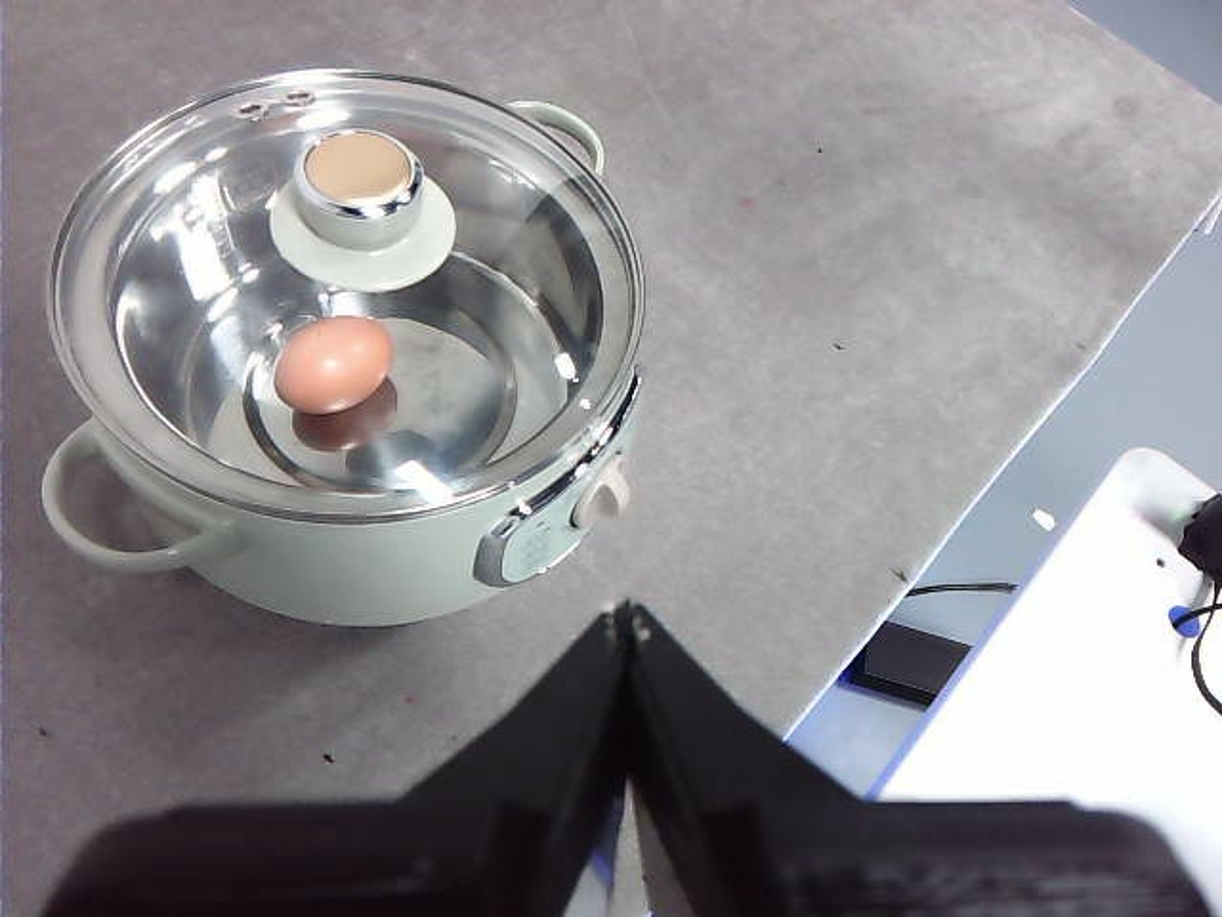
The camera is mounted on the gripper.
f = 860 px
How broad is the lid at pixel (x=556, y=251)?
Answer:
About 0.243 metres
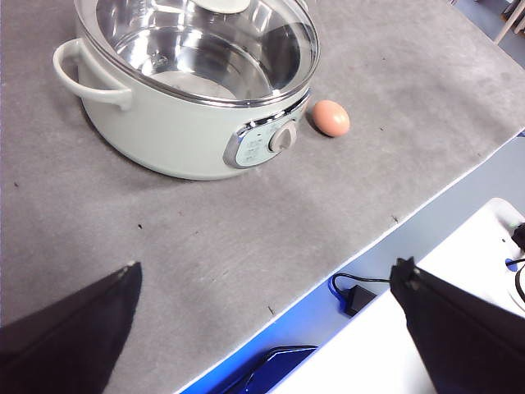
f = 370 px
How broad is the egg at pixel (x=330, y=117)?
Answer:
About 0.063 metres
